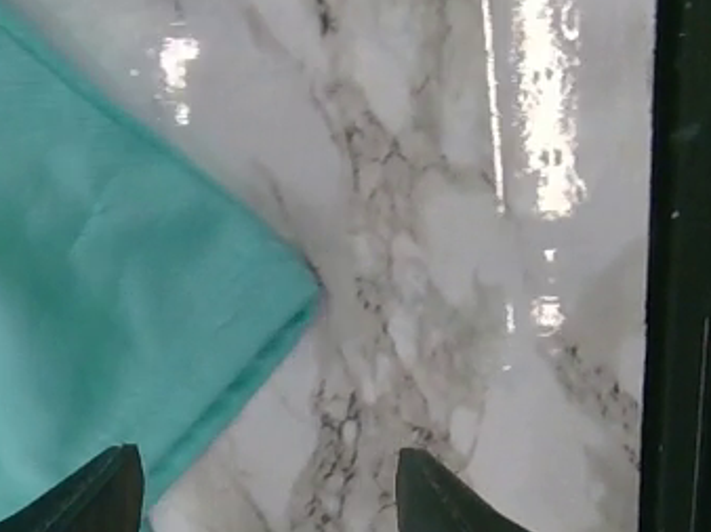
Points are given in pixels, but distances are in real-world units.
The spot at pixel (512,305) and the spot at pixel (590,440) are 1.7 inches apart.
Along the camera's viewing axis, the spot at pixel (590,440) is 8.2 inches out.
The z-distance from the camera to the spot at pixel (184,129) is 7.2 inches.
